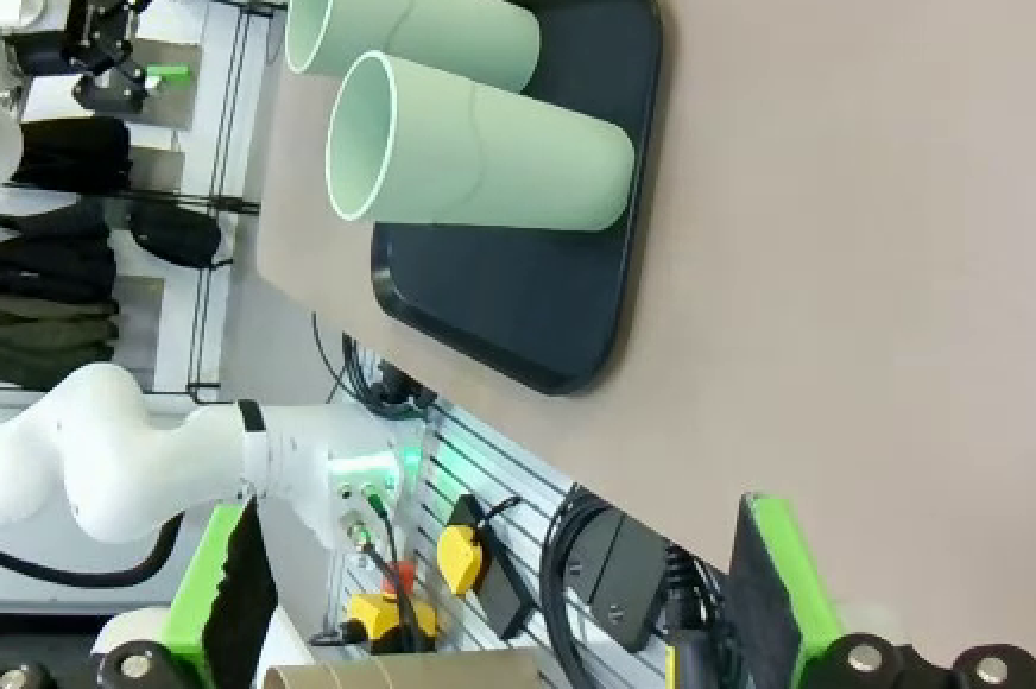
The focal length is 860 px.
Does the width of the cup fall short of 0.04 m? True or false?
false
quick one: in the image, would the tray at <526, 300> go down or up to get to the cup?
up
